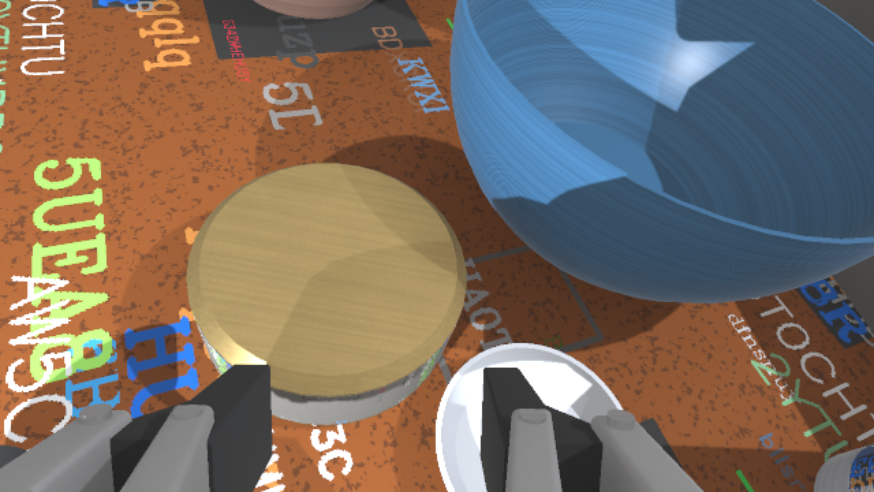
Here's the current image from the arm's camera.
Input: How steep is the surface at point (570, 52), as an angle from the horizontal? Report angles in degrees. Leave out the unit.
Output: 61
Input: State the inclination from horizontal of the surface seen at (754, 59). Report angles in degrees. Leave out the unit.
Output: 77
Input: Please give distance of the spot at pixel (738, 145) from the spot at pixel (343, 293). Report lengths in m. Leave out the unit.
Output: 0.206
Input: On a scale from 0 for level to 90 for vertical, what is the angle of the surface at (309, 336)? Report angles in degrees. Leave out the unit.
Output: 0
